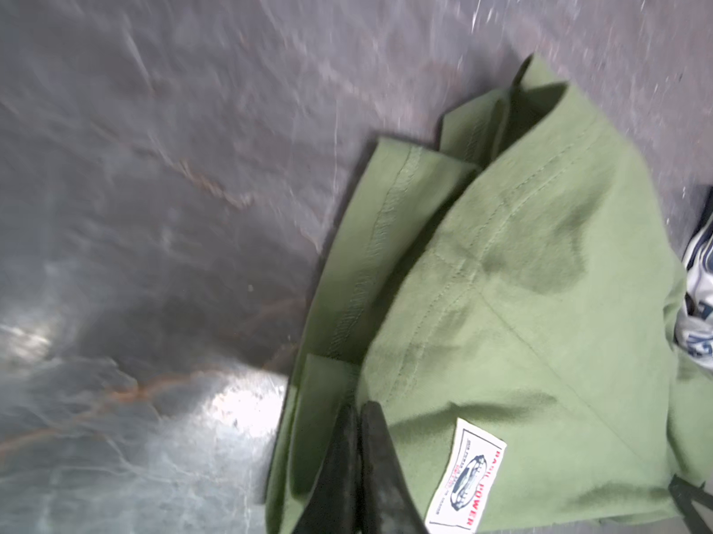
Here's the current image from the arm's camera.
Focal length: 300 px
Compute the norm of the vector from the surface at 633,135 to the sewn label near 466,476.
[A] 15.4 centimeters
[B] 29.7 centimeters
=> [B] 29.7 centimeters
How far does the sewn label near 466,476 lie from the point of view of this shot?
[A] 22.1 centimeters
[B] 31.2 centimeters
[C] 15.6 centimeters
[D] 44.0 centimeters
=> [C] 15.6 centimeters
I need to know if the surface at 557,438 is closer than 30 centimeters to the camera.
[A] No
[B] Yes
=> [B] Yes
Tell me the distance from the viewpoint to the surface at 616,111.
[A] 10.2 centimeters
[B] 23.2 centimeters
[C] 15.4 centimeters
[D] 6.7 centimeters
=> [B] 23.2 centimeters
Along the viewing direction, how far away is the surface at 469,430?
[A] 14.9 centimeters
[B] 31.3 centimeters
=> [A] 14.9 centimeters
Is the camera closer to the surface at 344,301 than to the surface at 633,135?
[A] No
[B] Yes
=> [B] Yes
